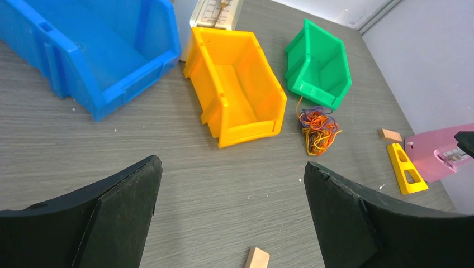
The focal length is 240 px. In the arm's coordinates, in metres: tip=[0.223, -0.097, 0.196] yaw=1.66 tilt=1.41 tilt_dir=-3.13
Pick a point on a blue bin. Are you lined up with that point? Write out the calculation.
Blue bin: at (99, 44)
Going straight down, the gripper lands at: (163, 218)
Gap right in the picture ≈ -0.132 m
Gap up in the picture ≈ 0.237 m
Picture right, in the arm's axes = (cos(yaw), sin(yaw)) = (cos(1.66), sin(1.66)) = (-0.089, 0.996)
Picture up, in the arm's axes = (-sin(yaw), cos(yaw)) = (-0.996, -0.089)
Move = gap right × picture right + gap up × picture up = -0.132 × (-0.089, 0.996) + 0.237 × (-0.996, -0.089) = (-0.224, -0.153) m
New position = tip + move = (0.223, -0.097) + (-0.224, -0.153) = (-0.001, -0.250) m
Length of the move = √((-0.224)² + (-0.153)²) = 0.271 m
Lined up (within 0.02 m)? 0.271 ≥ 0.02, so no
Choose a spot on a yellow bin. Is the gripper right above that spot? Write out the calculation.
Yellow bin: at (237, 86)
Going straight down, the gripper lands at: (163, 218)
Gap right in the picture ≈ 0.100 m
Gap up in the picture ≈ 0.247 m
Picture right, in the arm's axes = (cos(yaw), sin(yaw)) = (cos(1.66), sin(1.66)) = (-0.089, 0.996)
Picture up, in the arm's axes = (-sin(yaw), cos(yaw)) = (-0.996, -0.089)
Move = gap right × picture right + gap up × picture up = 0.100 × (-0.089, 0.996) + 0.247 × (-0.996, -0.089) = (-0.255, 0.078) m
New position = tip + move = (0.223, -0.097) + (-0.255, 0.078) = (-0.032, -0.019) m
Length of the move = √((-0.255)² + 0.078²) = 0.267 m
Lined up (within 0.02 m)? 0.267 ≥ 0.02, so no
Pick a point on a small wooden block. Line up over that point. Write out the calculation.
Small wooden block: at (259, 257)
Going straight down, the gripper lands at: (163, 218)
Gap right in the picture ≈ 0.128 m
Gap up in the picture ≈ -0.041 m
Picture right, in the arm's axes = (cos(yaw), sin(yaw)) = (cos(1.66), sin(1.66)) = (-0.089, 0.996)
Picture up, in the arm's axes = (-sin(yaw), cos(yaw)) = (-0.996, -0.089)
Move = gap right × picture right + gap up × picture up = 0.128 × (-0.089, 0.996) + (-0.041) × (-0.996, -0.089) = (0.029, 0.131) m
New position = tip + move = (0.223, -0.097) + (0.029, 0.131) = (0.252, 0.034) m
Length of the move = √(0.029² + 0.131²) = 0.134 m
Lined up already (within 0.02 m)? 0.134 ≥ 0.02, so no
